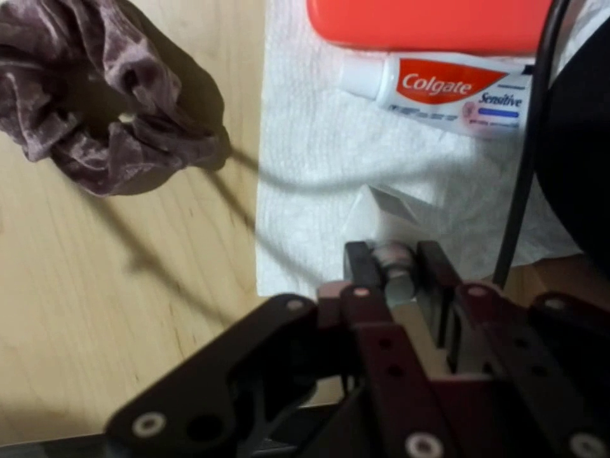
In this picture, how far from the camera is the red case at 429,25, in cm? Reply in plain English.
It's about 20.1 cm away.

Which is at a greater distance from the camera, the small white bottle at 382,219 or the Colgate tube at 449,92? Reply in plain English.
That's the Colgate tube.

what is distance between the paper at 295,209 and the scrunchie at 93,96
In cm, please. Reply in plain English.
Close to 11.3 cm.

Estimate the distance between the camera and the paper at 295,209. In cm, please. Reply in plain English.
The paper at 295,209 sits about 24.4 cm away.

